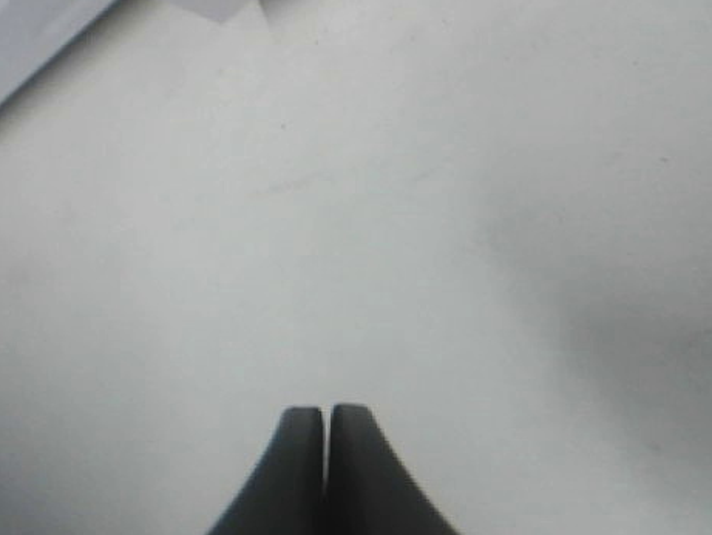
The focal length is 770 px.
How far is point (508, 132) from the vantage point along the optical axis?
19.3 cm

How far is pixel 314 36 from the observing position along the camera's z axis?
228 mm

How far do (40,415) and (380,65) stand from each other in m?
0.18

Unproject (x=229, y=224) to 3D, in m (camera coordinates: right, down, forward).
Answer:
(-0.040, -0.013, 0.242)

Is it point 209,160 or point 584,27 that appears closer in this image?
point 584,27

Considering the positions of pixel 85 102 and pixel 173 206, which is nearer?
pixel 173 206

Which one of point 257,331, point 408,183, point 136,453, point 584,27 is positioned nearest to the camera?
point 584,27

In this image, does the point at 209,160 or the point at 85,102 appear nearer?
the point at 209,160

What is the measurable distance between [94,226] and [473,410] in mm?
159

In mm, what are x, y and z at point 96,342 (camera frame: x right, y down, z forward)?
(-93, 27, 273)

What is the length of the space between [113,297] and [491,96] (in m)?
0.15

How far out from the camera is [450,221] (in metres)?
0.20

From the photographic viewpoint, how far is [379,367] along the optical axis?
0.21 m

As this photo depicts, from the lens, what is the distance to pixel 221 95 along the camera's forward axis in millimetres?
247

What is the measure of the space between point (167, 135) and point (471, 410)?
0.457ft

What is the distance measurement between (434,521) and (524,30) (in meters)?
0.14

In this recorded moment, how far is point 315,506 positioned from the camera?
0.300 feet

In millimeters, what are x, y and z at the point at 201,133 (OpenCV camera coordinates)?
(-51, -44, 251)

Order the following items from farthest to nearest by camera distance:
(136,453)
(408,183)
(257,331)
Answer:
1. (136,453)
2. (257,331)
3. (408,183)

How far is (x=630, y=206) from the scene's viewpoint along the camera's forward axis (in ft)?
0.58

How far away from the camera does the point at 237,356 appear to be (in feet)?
0.78

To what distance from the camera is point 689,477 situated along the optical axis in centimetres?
16.7

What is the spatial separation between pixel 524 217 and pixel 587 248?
17 mm
